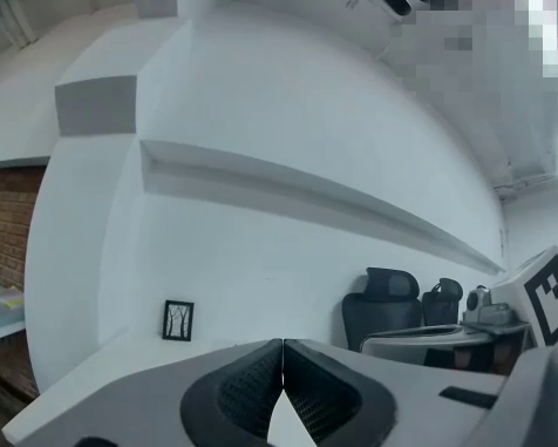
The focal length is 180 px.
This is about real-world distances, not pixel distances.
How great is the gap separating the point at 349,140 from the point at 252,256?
0.739 m

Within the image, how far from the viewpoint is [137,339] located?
0.489 metres

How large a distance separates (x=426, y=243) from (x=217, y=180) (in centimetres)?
151.2

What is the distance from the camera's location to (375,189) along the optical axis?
2.696 ft

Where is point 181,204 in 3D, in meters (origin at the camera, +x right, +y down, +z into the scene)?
(-0.406, -0.087, 0.692)

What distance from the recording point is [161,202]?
66.9 cm

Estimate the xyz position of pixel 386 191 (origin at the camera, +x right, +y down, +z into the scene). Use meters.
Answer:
(0.555, -0.179, 0.846)

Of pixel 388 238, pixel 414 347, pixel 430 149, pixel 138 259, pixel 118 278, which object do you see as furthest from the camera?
pixel 430 149

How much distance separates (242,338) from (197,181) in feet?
2.296

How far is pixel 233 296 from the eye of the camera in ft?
2.203

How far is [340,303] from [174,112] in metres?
1.133

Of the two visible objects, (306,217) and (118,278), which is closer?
(118,278)

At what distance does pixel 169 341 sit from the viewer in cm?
52.5

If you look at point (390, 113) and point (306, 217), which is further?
point (390, 113)

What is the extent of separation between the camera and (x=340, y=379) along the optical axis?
0.051 m

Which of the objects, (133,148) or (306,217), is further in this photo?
(306,217)

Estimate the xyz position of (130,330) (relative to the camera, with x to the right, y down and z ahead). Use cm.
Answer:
(-60.2, 40.2, 50.3)

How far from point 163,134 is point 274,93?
20.62 inches

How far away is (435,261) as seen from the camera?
1.159 m

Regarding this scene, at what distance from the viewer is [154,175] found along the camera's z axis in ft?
2.236

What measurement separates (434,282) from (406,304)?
651mm

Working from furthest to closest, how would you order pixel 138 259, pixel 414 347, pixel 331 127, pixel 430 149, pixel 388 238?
1. pixel 430 149
2. pixel 388 238
3. pixel 331 127
4. pixel 138 259
5. pixel 414 347

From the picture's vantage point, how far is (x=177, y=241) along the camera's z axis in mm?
657
